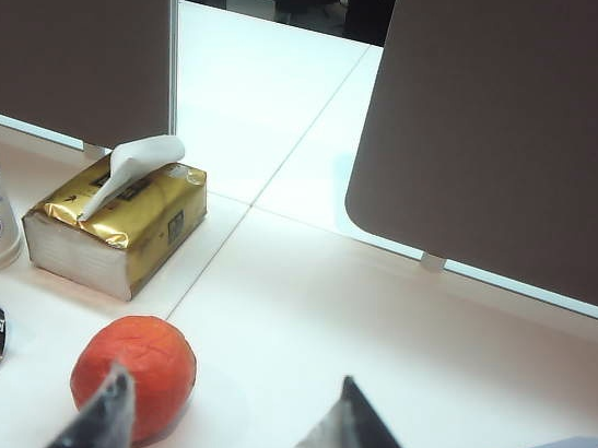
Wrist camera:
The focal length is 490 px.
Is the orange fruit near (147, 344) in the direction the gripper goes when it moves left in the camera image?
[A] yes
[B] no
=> [A] yes
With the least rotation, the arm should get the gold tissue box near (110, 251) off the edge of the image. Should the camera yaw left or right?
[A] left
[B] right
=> [B] right
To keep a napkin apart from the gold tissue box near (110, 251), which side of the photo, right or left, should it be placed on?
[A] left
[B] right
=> [B] right
